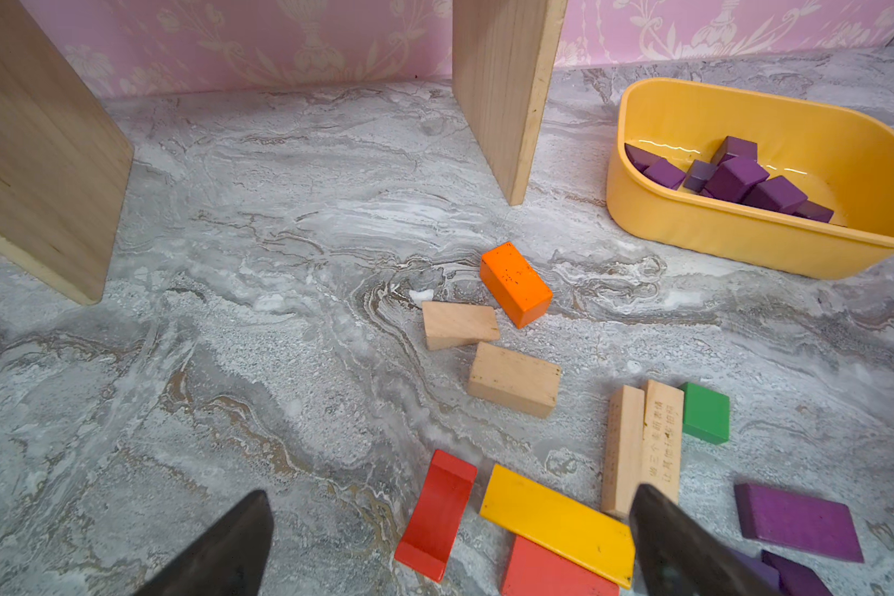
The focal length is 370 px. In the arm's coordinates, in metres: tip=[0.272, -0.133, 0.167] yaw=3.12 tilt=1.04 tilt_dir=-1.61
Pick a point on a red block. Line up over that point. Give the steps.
Red block: at (426, 545)
Where the gripper would land: (443, 529)
Gap right in the picture ≈ -0.010 m
Gap up in the picture ≈ -0.008 m
Picture right, in the arm's axes = (cos(yaw), sin(yaw)) = (cos(3.12), sin(3.12)) = (-1.000, 0.022)
Picture up, in the arm's axes = (-sin(yaw), cos(yaw)) = (-0.022, -1.000)
Move = gap right * picture right + gap up * picture up = -0.010 * (-1.000, 0.022) + (-0.008) * (-0.022, -1.000) = (0.010, 0.008) m
Goal = tip + move = (0.272, -0.133) + (0.010, 0.008) = (0.282, -0.125) m
Distance to move = sqrt(0.010^2 + 0.008^2) = 0.013 m
Lined up before the move (within 0.02 m)? 0.013 < 0.02, so yes
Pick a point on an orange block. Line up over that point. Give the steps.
Orange block: at (509, 276)
Where the gripper would land: (443, 529)
Gap right in the picture ≈ 0.050 m
Gap up in the picture ≈ 0.161 m
Picture right, in the arm's axes = (cos(yaw), sin(yaw)) = (cos(3.12), sin(3.12)) = (-1.000, 0.022)
Picture up, in the arm's axes = (-sin(yaw), cos(yaw)) = (-0.022, -1.000)
Move = gap right * picture right + gap up * picture up = 0.050 * (-1.000, 0.022) + 0.161 * (-0.022, -1.000) = (-0.054, -0.160) m
Goal = tip + move = (0.272, -0.133) + (-0.054, -0.160) = (0.218, -0.293) m
Distance to move = sqrt((-0.054)^2 + (-0.160)^2) = 0.169 m
Lined up before the move (within 0.02 m)? 0.169 >= 0.02, so no
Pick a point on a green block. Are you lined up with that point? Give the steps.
Green block: at (708, 407)
Where the gripper would land: (443, 529)
Gap right in the picture ≈ 0.184 m
Gap up in the picture ≈ 0.068 m
Picture right, in the arm's axes = (cos(yaw), sin(yaw)) = (cos(3.12), sin(3.12)) = (-1.000, 0.022)
Picture up, in the arm's axes = (-sin(yaw), cos(yaw)) = (-0.022, -1.000)
Move = gap right * picture right + gap up * picture up = 0.184 * (-1.000, 0.022) + 0.068 * (-0.022, -1.000) = (-0.185, -0.064) m
Goal = tip + move = (0.272, -0.133) + (-0.185, -0.064) = (0.087, -0.197) m
Distance to move = sqrt((-0.185)^2 + (-0.064)^2) = 0.196 m
Lined up (within 0.02 m)? 0.196 >= 0.02, so no
